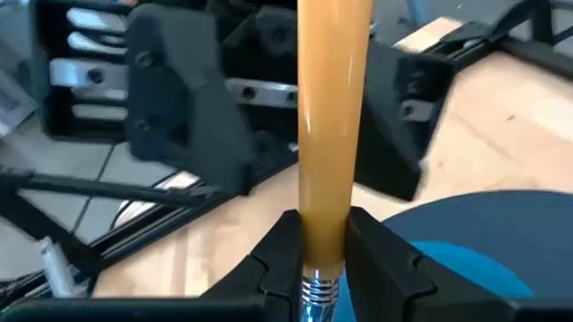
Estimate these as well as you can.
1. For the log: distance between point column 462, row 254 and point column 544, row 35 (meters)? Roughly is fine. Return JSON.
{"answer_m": 0.41}
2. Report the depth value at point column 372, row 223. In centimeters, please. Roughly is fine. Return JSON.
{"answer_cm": 9}
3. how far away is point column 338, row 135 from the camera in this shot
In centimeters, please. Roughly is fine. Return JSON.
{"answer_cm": 9}
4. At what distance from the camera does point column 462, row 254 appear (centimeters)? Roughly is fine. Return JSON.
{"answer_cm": 27}
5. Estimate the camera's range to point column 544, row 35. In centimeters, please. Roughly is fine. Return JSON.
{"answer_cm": 50}
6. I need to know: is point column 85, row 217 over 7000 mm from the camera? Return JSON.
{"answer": false}
